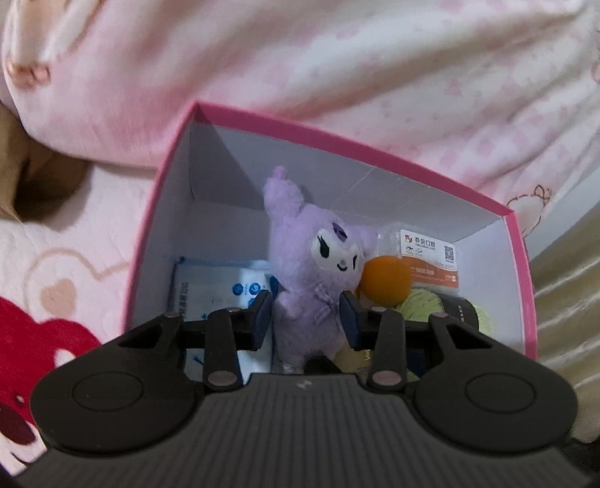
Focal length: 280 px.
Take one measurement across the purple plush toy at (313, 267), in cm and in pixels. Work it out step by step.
Physical span ≈ 6.2 cm
Edges: (270, 271), (363, 264)
Apparent span = √((363 − 270)² + (271 − 264)²) = 93 px
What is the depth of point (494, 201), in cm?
20.7
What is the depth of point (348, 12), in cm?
12.4
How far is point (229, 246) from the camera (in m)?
0.221
